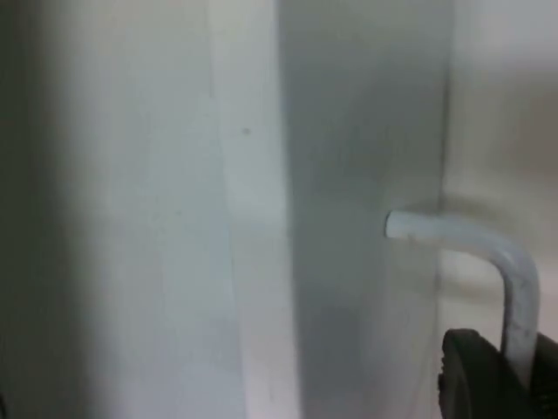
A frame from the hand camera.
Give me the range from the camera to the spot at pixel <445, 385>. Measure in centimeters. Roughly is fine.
~12 cm

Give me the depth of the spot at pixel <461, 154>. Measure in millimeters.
~143 mm

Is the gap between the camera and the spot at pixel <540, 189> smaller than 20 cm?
yes

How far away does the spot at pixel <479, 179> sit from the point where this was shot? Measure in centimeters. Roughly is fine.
~14 cm

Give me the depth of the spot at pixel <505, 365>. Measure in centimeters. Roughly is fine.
~10 cm

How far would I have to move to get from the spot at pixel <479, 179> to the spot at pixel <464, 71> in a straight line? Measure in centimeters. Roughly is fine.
~3 cm

